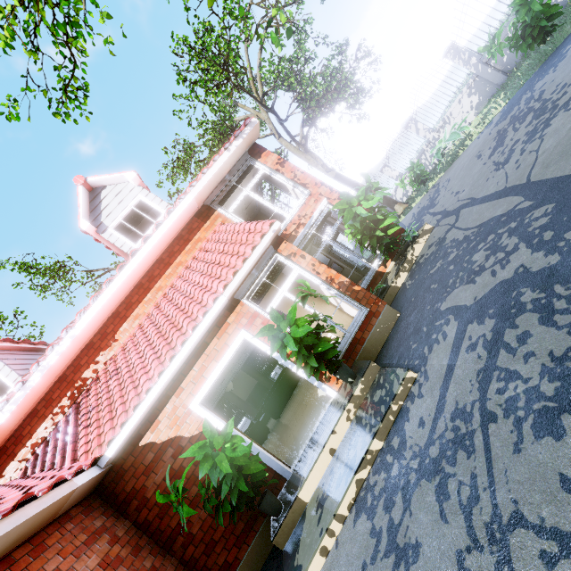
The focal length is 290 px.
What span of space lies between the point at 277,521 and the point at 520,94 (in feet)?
37.4

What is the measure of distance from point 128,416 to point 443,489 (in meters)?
5.00

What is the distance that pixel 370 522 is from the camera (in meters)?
2.89

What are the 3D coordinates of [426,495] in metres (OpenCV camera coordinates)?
(1.19, 1.79, 2.43)

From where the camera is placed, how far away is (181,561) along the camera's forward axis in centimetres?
479

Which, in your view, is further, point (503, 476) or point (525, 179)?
point (525, 179)

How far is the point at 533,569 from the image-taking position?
4.82ft

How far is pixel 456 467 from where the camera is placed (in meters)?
2.31

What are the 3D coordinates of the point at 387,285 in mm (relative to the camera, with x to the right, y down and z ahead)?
(2720, 12, 7602)

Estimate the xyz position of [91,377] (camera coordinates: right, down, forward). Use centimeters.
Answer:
(-505, 240, 743)

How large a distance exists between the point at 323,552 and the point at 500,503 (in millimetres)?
2374

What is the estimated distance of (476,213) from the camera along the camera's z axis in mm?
5359

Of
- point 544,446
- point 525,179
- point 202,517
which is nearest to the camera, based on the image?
point 544,446

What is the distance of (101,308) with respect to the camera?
734 centimetres

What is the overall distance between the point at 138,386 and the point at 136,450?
110 cm

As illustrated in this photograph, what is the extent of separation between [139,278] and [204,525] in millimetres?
6032

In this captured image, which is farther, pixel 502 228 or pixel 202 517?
pixel 202 517

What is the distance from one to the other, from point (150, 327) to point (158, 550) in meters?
4.18

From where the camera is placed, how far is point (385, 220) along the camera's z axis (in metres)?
7.34

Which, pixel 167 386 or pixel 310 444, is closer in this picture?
pixel 310 444

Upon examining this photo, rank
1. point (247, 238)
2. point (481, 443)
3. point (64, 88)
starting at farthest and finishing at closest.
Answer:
point (64, 88)
point (247, 238)
point (481, 443)

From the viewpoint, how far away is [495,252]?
3.82 m

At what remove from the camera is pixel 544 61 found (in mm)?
7488
